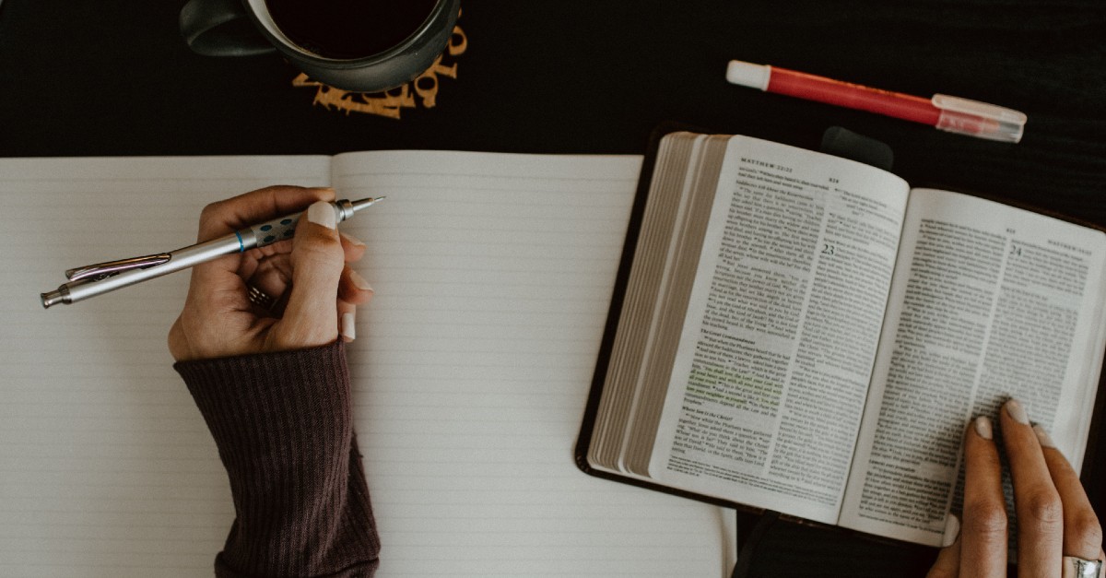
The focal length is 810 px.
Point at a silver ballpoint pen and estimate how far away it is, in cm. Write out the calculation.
Pixel: (182, 257)
Edge pixels: (42, 297), (381, 197)
Size in pixels = sqrt((381 - 42)^2 + (297 - 197)^2) = 353 px
Actual size: about 13.8 cm
Distance from the camera = focal length * actual size / size in pixels = 810 * 13.8 / 353 = 31.7 cm
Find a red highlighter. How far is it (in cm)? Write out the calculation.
Pixel: (885, 102)
Edge pixels: (725, 71), (1022, 128)
Size in pixels = sqrt((1022 - 725)^2 + (128 - 71)^2) = 302 px
Actual size: about 13.8 cm
Distance from the camera = focal length * actual size / size in pixels = 810 * 13.8 / 302 = 37.0 cm
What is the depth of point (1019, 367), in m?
0.365
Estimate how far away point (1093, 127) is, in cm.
38.2
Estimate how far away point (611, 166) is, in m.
0.375
